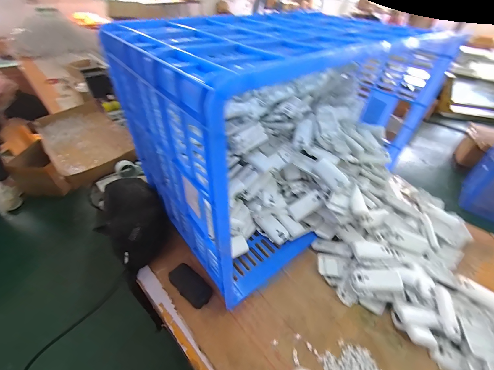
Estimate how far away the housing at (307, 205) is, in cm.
61.4
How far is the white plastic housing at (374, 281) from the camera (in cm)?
50.8
